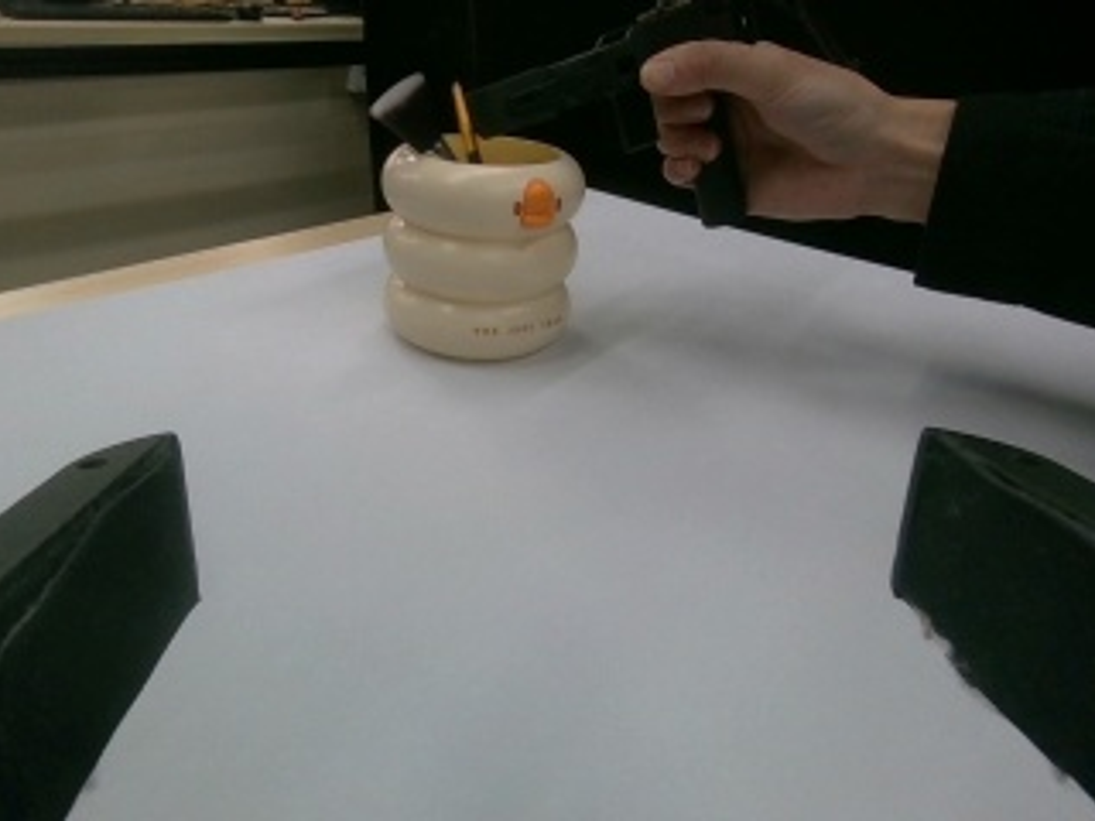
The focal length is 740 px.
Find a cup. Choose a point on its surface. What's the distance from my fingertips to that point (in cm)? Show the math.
Where the fingertips would meet: at (536, 453), depth: about 11.2 cm
Cup: at (480, 248), depth: about 35.3 cm
Ahead = object depth - fingertip depth = 35.3 - 11.2 = 24.1 cm
Right of the fingertips: about -0.4 cm
Down from the fingertips: about -8.4 cm
Straight-line distance = sqrt(ahead^2 + right^2 + down^2) = sqrt(24.1^2 + (-0.4)^2 + (-8.4)^2) = 25.5 cm
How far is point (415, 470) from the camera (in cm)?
29.7
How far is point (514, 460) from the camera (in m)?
0.307
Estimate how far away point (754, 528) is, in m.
0.276
